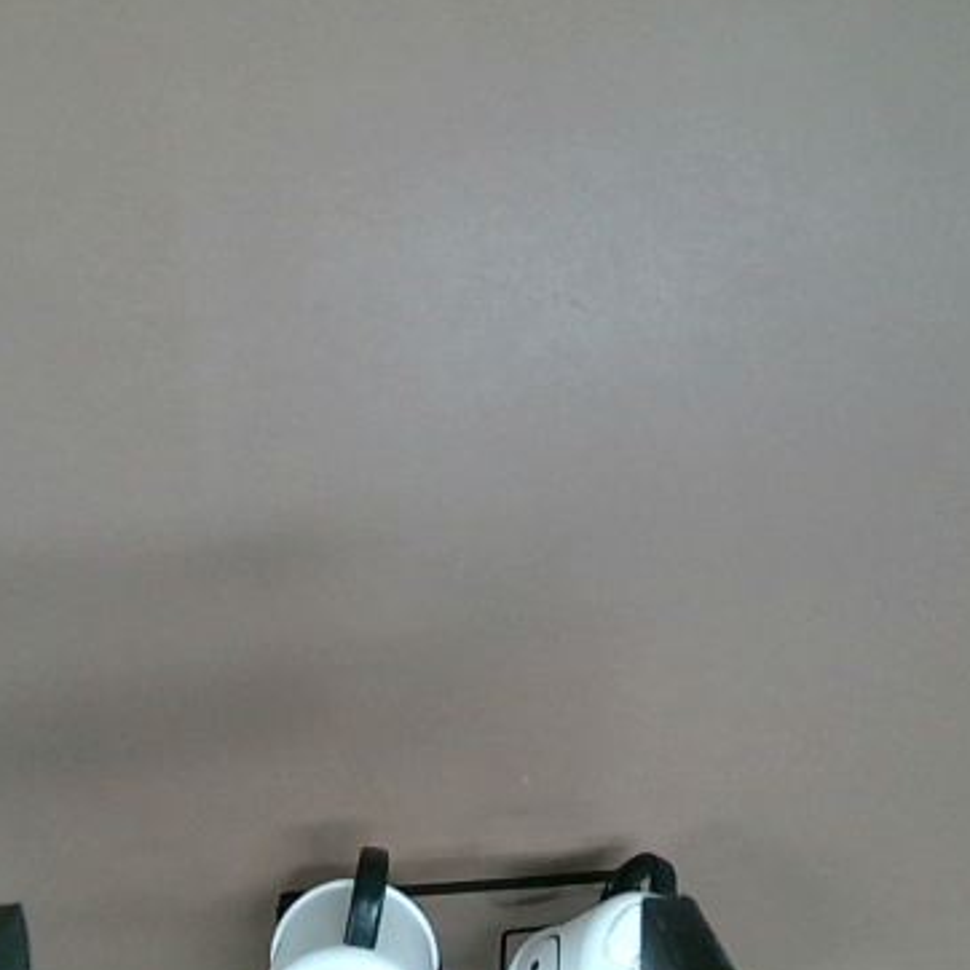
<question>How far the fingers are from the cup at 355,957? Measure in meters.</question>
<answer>Approx. 0.370 m</answer>
